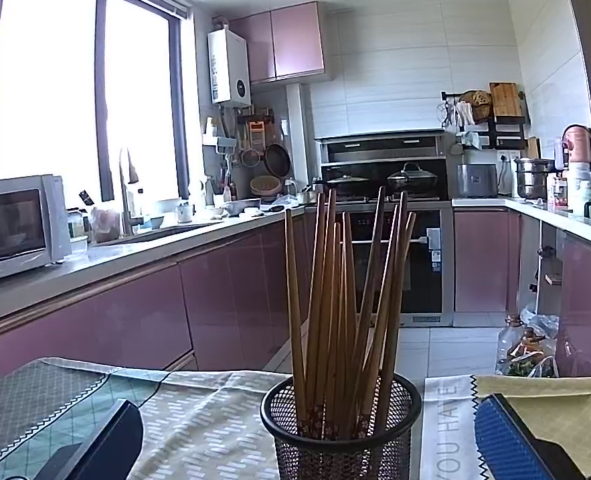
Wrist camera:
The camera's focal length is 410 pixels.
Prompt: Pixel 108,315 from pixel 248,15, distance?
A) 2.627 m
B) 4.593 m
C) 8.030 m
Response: A

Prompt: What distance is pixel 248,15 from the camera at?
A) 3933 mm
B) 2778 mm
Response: B

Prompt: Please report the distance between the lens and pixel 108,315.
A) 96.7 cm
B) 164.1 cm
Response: A

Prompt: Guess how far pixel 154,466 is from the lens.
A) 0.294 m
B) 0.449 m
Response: A

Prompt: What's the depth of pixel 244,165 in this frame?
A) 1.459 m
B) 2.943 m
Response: B

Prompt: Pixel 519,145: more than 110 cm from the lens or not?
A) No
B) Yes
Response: B

